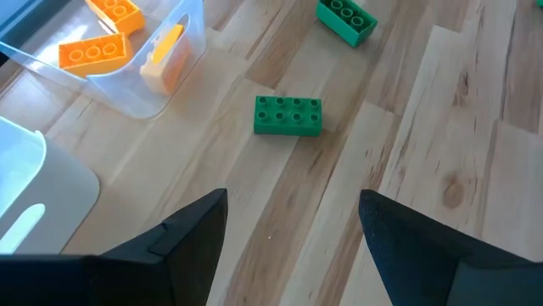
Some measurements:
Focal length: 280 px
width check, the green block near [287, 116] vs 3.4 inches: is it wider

No

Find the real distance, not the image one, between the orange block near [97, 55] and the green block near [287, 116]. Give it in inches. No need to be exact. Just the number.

8

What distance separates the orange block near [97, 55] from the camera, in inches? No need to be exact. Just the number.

11

